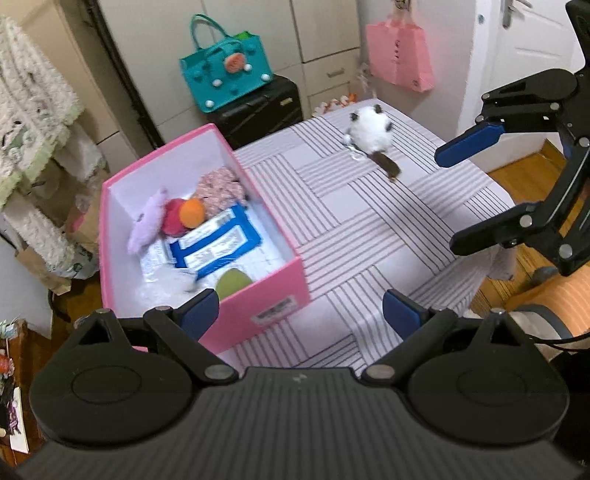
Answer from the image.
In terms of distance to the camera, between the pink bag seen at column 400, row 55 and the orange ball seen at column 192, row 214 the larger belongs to the pink bag.
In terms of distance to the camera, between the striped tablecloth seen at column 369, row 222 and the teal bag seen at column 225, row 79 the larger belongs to the teal bag.
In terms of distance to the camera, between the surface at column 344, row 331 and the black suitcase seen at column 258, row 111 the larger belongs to the black suitcase seen at column 258, row 111.
